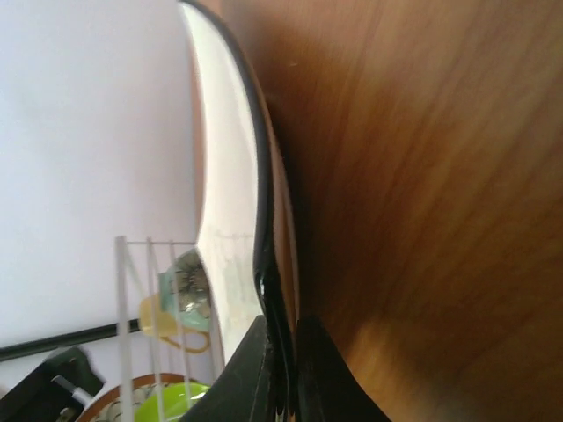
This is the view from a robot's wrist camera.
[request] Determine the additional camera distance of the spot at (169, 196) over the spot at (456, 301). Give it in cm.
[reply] Roughly 56.0 centimetres
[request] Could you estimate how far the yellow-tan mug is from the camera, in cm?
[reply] Roughly 46.1 centimetres
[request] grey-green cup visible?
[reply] Yep
